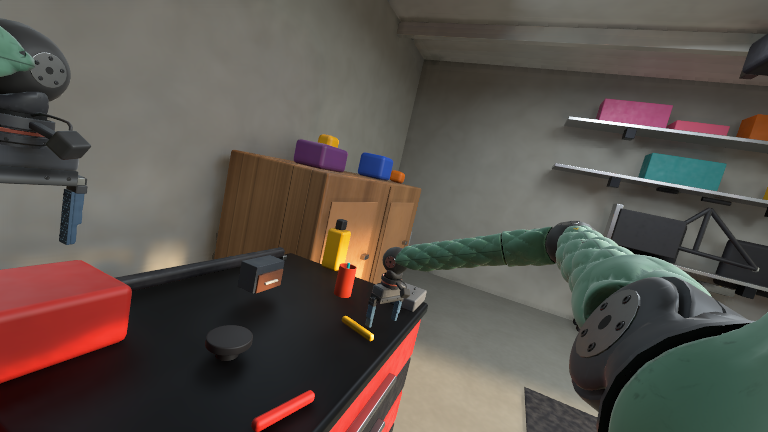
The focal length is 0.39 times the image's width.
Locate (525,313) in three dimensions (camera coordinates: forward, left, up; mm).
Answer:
(4320, -1930, -1330)

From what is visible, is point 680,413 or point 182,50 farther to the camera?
point 182,50

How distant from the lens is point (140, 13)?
1.574 m

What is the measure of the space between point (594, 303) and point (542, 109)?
4910mm

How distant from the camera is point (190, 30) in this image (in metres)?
1.806

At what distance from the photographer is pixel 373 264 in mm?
2840

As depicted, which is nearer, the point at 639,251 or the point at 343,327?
the point at 343,327

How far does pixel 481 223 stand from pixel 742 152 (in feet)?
10.112

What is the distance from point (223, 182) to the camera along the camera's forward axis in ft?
7.434

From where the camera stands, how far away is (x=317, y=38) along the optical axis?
108.86 inches

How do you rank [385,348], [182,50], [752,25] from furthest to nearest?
[752,25]
[182,50]
[385,348]

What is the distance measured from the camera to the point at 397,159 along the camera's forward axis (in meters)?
5.200

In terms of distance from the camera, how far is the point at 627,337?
0.773ft

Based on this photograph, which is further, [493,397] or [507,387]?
[507,387]

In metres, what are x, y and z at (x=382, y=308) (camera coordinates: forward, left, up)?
(1.242, 0.006, -0.363)

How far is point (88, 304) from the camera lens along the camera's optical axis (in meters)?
0.646

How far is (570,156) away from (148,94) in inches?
185.69

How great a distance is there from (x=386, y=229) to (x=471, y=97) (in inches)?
121.26

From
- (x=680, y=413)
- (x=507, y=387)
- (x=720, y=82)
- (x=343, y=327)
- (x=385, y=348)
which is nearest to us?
(x=680, y=413)

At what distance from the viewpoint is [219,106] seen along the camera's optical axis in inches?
82.20

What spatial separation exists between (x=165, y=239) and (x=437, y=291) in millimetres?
3334

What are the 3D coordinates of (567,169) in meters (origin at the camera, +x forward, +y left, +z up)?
(4.136, -2.397, 0.607)

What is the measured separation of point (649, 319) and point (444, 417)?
215.2 centimetres
